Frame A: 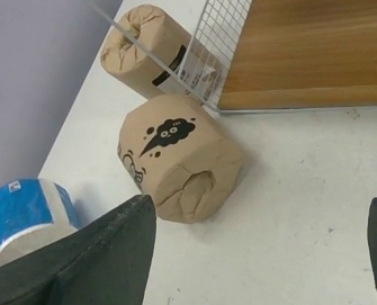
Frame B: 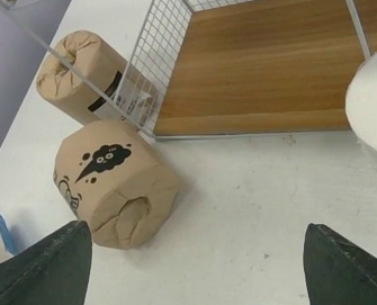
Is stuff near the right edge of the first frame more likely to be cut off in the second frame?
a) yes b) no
b)
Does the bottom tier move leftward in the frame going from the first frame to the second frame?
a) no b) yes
b)
